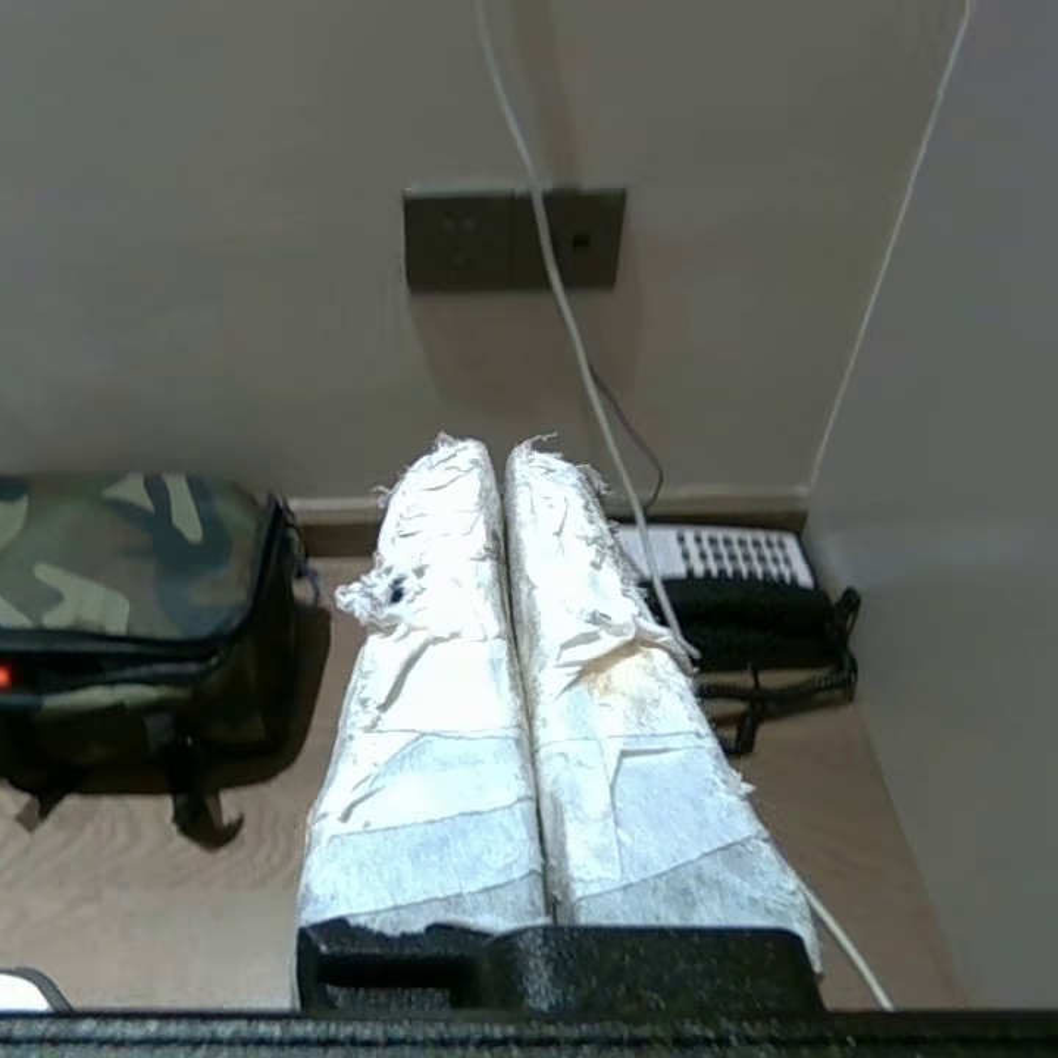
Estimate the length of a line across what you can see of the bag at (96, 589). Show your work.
Real span: about 29.1 cm
Opposite edges: (60, 798), (116, 475)
Span in pixels = sqrt((116 - 60)^2 + (798 - 475)^2) = 328 px
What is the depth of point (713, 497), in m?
0.97
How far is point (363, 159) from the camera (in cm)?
72.3
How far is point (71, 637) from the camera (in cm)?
74.9
